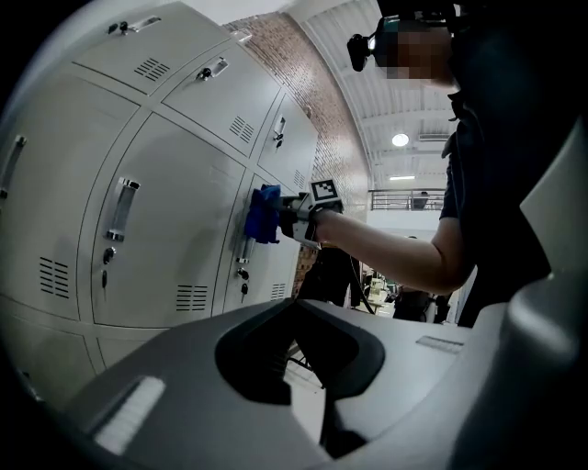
Measured from the camera, the closer of the door seen at (165, 220) and the spot at pixel (340, 110) is the door seen at (165, 220).
The camera depth at the spot at pixel (396, 171) is 4297 mm.
Along the camera's viewing axis, the spot at pixel (326, 160) is 1796 mm out.
